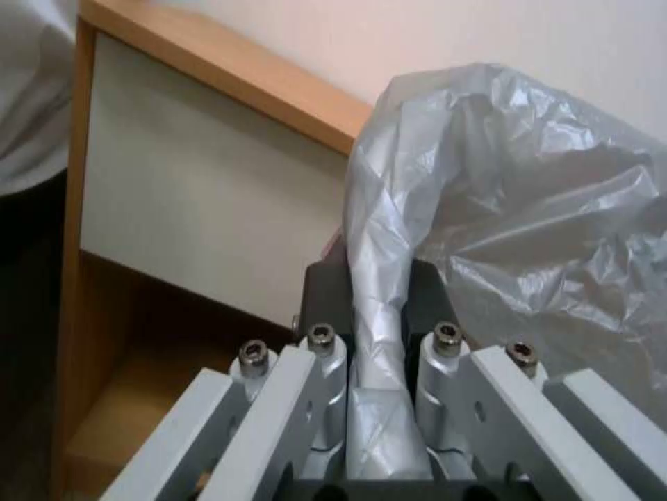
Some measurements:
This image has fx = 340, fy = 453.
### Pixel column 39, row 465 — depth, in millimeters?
It's 416 mm away.

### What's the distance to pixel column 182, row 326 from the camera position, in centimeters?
Pixel column 182, row 326 sits about 58.7 cm away.

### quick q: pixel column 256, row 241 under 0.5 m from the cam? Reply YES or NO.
YES

